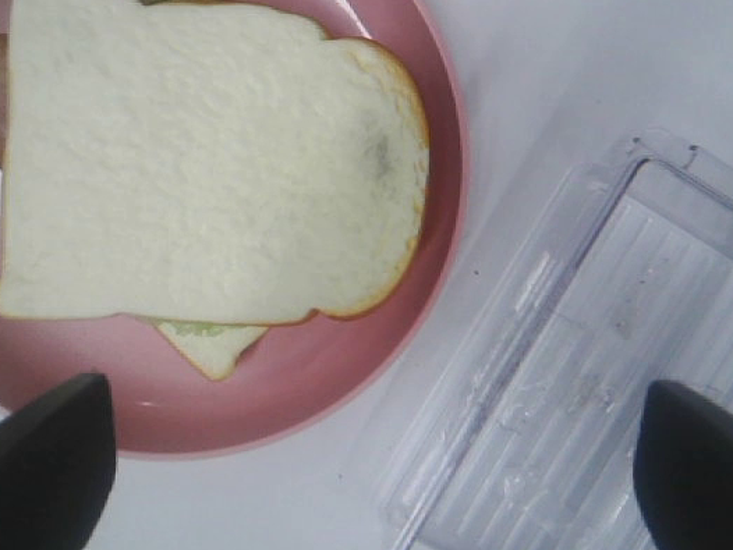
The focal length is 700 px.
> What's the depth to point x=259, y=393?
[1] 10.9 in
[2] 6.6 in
1
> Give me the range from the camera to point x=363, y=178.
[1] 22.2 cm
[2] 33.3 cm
1
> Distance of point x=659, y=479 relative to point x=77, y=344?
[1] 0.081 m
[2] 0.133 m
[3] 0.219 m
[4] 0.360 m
3
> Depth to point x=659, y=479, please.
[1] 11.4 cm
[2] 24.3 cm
1
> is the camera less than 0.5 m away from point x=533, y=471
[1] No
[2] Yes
2
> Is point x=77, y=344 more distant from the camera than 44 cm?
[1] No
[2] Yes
1
